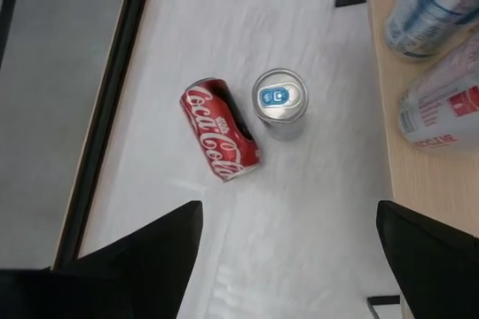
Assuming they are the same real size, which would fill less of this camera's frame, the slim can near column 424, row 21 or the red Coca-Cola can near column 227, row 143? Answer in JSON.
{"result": "the red Coca-Cola can"}
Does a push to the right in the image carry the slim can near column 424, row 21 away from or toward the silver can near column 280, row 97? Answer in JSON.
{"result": "away from"}
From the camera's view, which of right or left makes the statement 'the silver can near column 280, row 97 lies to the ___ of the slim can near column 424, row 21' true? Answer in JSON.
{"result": "left"}
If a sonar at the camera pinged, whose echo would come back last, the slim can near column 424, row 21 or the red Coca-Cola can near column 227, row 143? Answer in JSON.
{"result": "the red Coca-Cola can"}
